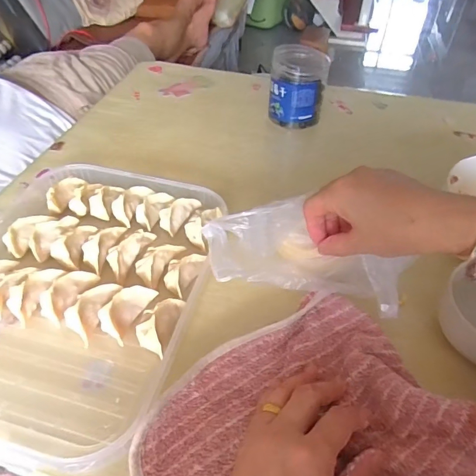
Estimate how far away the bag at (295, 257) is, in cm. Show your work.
Edges: (205, 225), (406, 268)
Real size ≈ 18.6 cm
Size in pixels = √((406 - 205)² + (268 - 225)²) = 206 px
Focal length ≈ 410 px
Depth = focal length · real size / size in pixels = 410 · 18.6 / 206 = 37.0 cm
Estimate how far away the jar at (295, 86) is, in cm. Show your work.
Edges: (299, 44), (299, 128)
Real size ≈ 13.0 cm
Size in pixels = 128 - 44 = 84 px
Depth = focal length · real size / size in pixels = 410 · 13.0 / 84 = 63.5 cm
